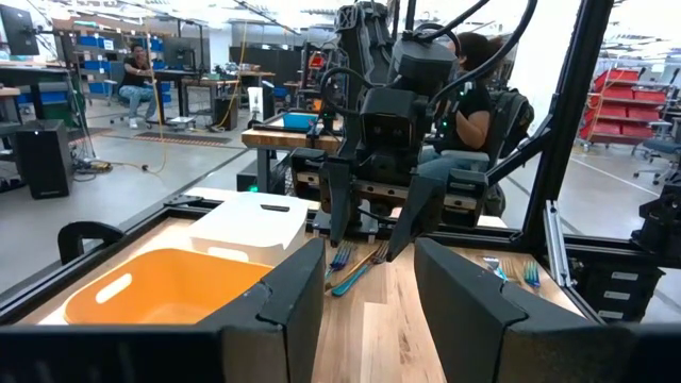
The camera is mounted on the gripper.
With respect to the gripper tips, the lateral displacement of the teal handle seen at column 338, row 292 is 1.7 cm to the left.
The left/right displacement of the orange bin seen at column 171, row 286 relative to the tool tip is 23.2 cm to the left.
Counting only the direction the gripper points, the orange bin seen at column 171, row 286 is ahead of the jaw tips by 27.8 cm.
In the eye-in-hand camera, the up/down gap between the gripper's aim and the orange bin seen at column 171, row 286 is 20.8 cm down.
